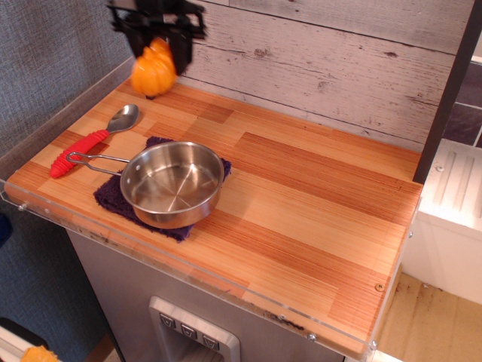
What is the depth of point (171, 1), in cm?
43.7
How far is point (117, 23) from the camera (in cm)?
45.9
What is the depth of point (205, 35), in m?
0.438
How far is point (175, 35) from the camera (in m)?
0.433
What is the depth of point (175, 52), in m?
0.446
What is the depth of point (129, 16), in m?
0.450
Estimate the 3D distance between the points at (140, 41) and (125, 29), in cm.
1.8
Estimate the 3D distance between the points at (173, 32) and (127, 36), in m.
0.053
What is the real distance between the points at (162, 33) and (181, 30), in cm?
2.9
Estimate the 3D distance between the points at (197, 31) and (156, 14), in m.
0.041
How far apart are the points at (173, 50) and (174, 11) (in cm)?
3.7
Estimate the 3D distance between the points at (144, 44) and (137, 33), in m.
0.018
